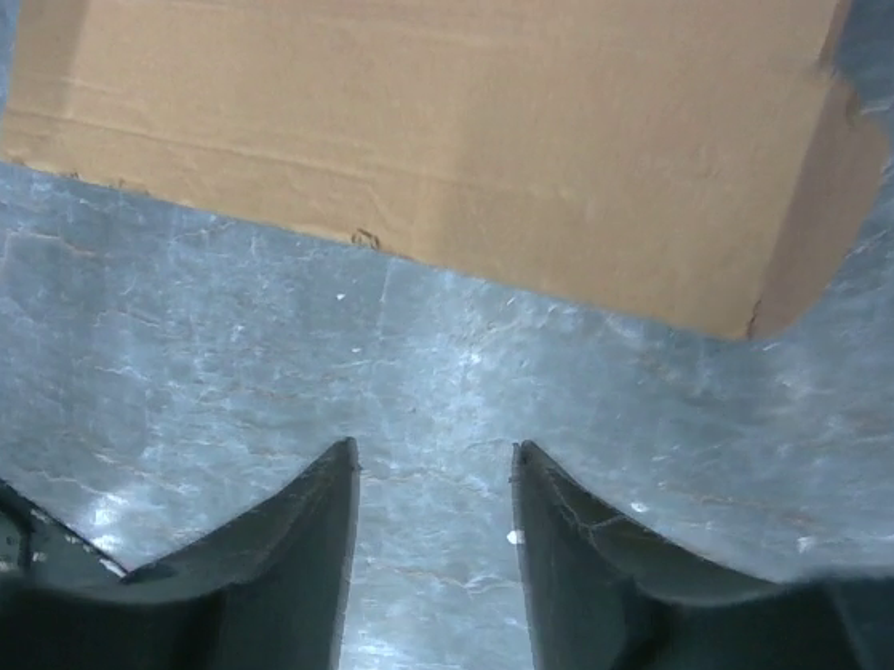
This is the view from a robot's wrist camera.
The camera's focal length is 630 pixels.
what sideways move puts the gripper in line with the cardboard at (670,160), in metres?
Close to 0.05 metres right.
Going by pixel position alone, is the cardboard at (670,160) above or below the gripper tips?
The cardboard at (670,160) appears above the gripper tips in the image.
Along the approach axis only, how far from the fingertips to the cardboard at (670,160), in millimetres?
Close to 48 millimetres.
